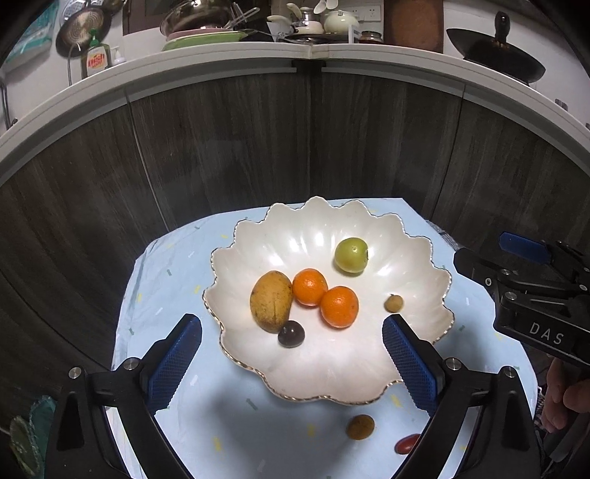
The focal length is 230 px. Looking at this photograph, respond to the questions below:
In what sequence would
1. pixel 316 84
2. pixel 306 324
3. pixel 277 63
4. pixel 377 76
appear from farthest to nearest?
1. pixel 316 84
2. pixel 277 63
3. pixel 377 76
4. pixel 306 324

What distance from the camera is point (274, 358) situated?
219mm

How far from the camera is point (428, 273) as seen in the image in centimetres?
25.8

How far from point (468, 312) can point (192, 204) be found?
552 millimetres

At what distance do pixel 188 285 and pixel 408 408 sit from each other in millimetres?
328

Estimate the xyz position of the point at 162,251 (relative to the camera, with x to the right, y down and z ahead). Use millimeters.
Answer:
(-234, 19, 358)

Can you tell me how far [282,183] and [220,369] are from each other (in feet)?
1.709

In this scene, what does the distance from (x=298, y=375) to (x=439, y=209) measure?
44.7 cm

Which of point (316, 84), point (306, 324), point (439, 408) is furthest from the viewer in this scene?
point (316, 84)

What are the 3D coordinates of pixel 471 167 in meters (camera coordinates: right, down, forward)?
(0.345, -0.147, 0.338)

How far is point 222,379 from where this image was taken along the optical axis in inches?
8.22

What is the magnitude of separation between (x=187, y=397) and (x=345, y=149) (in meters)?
0.601

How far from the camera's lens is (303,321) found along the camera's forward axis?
0.863 ft

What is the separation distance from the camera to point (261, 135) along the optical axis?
505 mm

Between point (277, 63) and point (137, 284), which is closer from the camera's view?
point (137, 284)

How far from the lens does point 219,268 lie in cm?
25.7

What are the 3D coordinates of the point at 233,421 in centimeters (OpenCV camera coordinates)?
(-6.3, 18.4, 17.4)

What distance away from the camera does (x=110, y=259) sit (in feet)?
1.181

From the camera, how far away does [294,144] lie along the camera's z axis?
594 mm

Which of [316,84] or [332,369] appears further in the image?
[316,84]

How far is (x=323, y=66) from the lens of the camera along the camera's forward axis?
458 millimetres

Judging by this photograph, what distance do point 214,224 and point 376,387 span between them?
37.2 cm

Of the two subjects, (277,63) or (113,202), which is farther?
(277,63)
